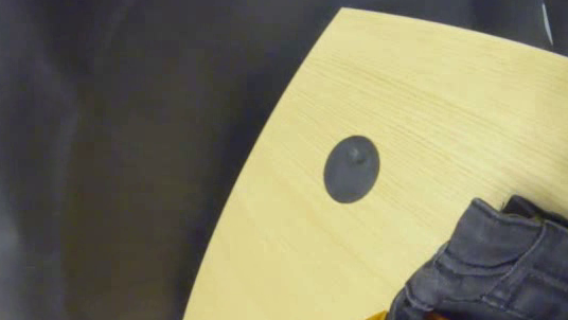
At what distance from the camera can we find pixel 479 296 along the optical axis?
0.431ft

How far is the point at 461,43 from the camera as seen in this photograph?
0.689ft

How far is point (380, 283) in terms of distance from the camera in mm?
209

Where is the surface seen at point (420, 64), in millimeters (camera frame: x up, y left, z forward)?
(85, -99, 235)

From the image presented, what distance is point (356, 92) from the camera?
282 mm

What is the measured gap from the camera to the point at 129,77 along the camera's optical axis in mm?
298

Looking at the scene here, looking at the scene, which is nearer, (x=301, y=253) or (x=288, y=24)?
(x=301, y=253)

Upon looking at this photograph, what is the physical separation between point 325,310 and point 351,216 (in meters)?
0.089

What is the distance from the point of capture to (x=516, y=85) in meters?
0.167

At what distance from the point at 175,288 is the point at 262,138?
28.3cm

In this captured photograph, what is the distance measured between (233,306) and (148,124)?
23.6 centimetres

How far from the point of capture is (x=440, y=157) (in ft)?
0.654

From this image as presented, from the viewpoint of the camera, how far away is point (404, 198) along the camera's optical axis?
21.3 centimetres

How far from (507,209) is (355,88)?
178 millimetres

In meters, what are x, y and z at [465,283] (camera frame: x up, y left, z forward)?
(-0.069, -0.084, 0.136)

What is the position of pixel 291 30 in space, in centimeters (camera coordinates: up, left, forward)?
(16.1, 0.0, 35.6)

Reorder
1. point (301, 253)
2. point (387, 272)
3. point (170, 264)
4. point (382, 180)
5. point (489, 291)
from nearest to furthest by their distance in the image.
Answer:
point (489, 291) → point (387, 272) → point (382, 180) → point (301, 253) → point (170, 264)

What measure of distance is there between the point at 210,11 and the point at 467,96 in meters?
0.256

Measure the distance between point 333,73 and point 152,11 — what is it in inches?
7.63

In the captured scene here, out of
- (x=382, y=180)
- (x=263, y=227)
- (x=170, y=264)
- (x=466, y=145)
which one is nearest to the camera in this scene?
(x=466, y=145)

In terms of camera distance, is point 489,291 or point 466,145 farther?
point 466,145

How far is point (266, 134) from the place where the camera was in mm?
376
